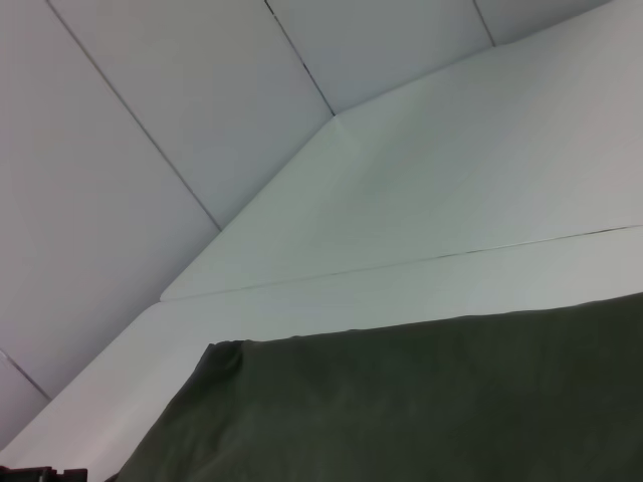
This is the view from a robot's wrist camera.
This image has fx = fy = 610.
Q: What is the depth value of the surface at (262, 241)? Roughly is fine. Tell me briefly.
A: Around 93 cm.
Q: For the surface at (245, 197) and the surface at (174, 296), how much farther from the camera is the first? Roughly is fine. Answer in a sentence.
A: That's about 25 cm.
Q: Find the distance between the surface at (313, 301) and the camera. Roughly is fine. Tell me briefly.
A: Roughly 65 cm.
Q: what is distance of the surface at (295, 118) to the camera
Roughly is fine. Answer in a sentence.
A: I'd say 129 cm.
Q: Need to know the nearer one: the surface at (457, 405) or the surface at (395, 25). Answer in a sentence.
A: The surface at (457, 405) is nearer.
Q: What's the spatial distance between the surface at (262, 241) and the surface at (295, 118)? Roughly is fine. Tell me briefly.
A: About 45 cm.
